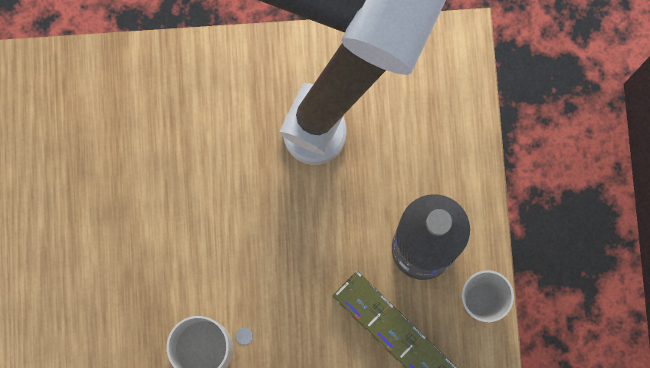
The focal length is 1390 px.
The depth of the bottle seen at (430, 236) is one hundred sixty-seven centimetres.
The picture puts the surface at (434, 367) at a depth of one hundred eighty-eight centimetres.
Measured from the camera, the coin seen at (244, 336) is one hundred ninety-three centimetres away.
